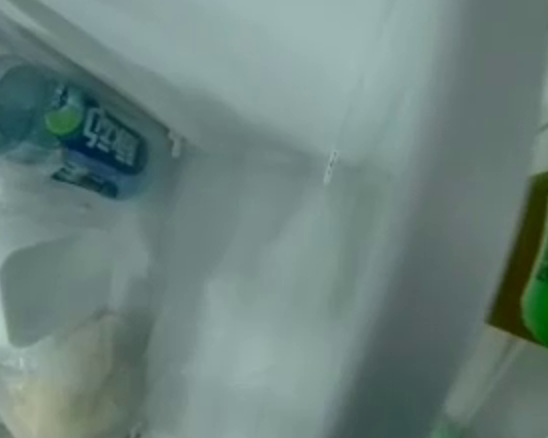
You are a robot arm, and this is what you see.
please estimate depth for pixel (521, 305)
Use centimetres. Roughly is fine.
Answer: 12 centimetres
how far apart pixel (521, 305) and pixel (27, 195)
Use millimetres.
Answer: 285 millimetres
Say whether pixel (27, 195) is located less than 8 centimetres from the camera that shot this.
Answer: No
